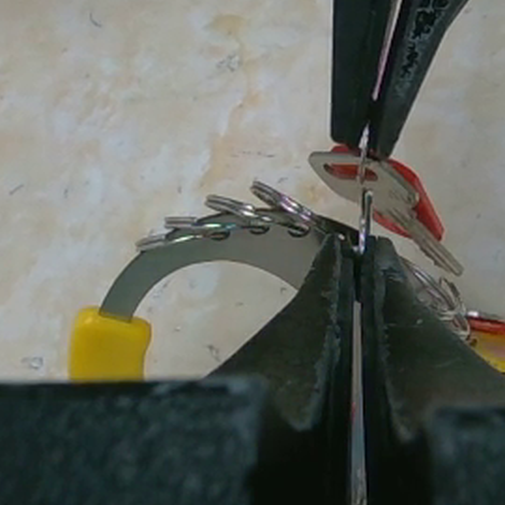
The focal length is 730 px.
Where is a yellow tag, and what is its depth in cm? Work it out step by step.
Position in the image: (109, 348)
Endpoints: (70, 340), (145, 355)
Span in the image = √((145 - 70)² + (355 - 340)²) = 76 px
Real span ≈ 1.7 cm
Distance = focal length × real span / span in the image = 730 × 1.7 / 76 = 16.3 cm
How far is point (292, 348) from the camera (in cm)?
9.1
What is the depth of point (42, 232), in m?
0.326
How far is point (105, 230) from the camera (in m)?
0.315
